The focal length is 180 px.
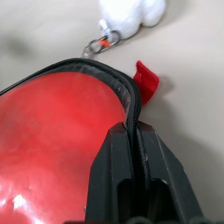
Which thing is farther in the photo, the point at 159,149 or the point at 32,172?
the point at 32,172

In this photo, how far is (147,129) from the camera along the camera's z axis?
0.256 feet

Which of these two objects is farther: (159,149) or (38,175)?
(38,175)

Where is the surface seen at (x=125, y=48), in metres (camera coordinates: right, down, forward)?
(0.013, -0.062, 0.180)

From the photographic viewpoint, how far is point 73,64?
159mm

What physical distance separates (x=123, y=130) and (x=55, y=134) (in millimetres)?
65

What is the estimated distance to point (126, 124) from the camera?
0.085 meters

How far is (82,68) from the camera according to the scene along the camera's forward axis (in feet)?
0.493

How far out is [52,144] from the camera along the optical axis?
0.405 feet

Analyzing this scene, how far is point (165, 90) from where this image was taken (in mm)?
137

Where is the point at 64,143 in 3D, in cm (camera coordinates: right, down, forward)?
(-3.1, 2.0, 11.9)

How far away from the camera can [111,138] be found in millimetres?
73

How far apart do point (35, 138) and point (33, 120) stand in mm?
16

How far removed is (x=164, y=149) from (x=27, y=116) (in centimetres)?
11.5

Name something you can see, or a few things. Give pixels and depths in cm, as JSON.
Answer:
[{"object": "paddle", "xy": [48, 140], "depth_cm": 12.6}]

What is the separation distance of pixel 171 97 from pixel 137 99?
0.142 ft

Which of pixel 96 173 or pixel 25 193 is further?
pixel 25 193

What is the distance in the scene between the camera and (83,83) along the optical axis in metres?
0.129
